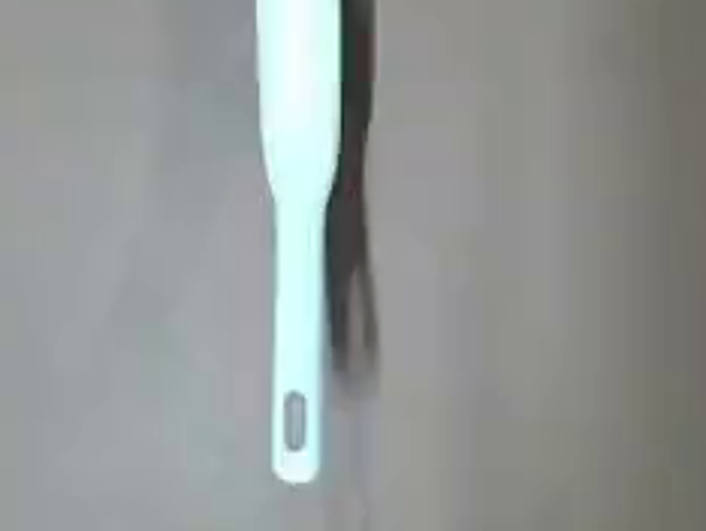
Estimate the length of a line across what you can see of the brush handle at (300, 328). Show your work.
Actual size ≈ 13.1 cm
Edges: (298, 484), (302, 203)
Size in pixels = √((302 - 298)² + (484 - 203)²) = 281 px
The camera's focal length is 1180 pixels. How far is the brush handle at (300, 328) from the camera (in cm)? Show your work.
Distance = focal length · actual size / size in pixels = 1180 · 13.1 / 281 = 55.0 cm
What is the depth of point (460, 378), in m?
0.617
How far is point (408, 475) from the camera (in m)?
0.625
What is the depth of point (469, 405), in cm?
61.9
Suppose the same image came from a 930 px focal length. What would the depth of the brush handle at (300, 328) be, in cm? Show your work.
Distance = focal length · actual size / size in pixels = 930 · 13.1 / 281 = 43.4 cm
